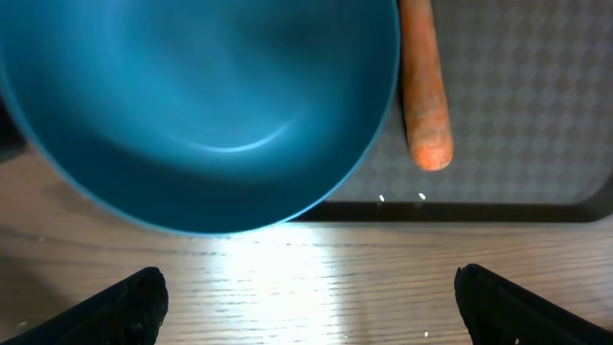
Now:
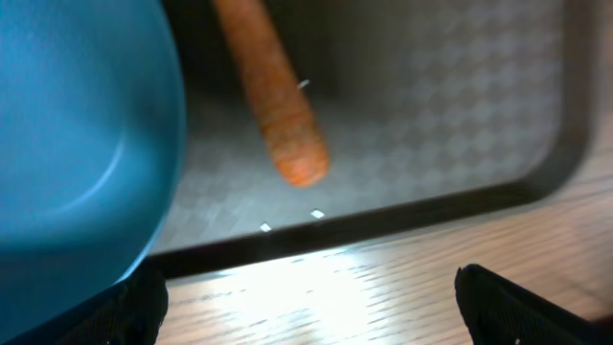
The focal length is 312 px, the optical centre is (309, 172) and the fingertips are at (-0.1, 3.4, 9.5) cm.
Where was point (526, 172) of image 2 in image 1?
[580, 200]
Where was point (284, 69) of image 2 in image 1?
[442, 81]
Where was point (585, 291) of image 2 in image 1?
[603, 306]
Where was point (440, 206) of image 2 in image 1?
[509, 211]
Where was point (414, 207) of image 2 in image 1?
[491, 207]
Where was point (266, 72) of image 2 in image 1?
[431, 81]
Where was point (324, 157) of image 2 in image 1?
[452, 152]
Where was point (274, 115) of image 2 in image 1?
[429, 113]
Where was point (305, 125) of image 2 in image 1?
[446, 125]
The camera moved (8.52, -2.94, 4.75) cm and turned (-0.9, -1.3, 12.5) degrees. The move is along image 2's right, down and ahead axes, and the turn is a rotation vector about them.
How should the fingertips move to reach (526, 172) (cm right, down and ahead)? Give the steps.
Same point in image 1: (580, 200)
Lens distortion: small
Without the rotation = (580, 200) rotated by (0.9, 1.3, -12.5) degrees = (592, 134)
Shift in x = 592 - 526 = 66 px
Pixels from centre = 592 - 309 = 283 px
Depth = (focal length * move right - pixels from centre * move ahead) / shift = (312 * 8.52 - 283 * 4.75) / 66 = (2658.24 - 1344.25) / 66 = 1313.99 / 66 = 19.9 cm
Right of the camera ~ 14.0 cm
Down from the camera ~ -0.1 cm
From the fingertips = (right, down, depth) - fingertips = (14.0, -0.1, 19.9) - (-0.1, 3.4, 9.5) = (14.1, -3.5, 10.4) cm
Between the fingers? no
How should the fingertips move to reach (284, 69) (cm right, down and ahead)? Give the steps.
Same point in image 1: (442, 81)
Lens distortion: small
Without the rotation = (442, 81) rotated by (0.9, 1.3, -12.5) degrees = (427, 47)
Shift in x = 427 - 284 = 143 px
Pixels from centre = 427 - 309 = 118 px
Depth = (focal length * move right - pixels from centre * move ahead) / shift = (312 * 8.52 - 118 * 4.75) / 143 = (2658.24 - 560.5) / 143 = 2097.74 / 143 = 14.7 cm
Right of the camera = (x - centre x) * depth / focal length = (284 - 309) * 14.7 / 312 = -1.2 cm
Down from the camera = (y - centre y) * depth / focal length = (69 - 172) * 14.7 / 312 = -4.9 cm
From the fingertips = (right, down, depth) - fingertips = (-1.2, -4.9, 14.7) - (-0.1, 3.4, 9.5) = (-1.1, -8.3, 5.2) cm
Between the fingers? no
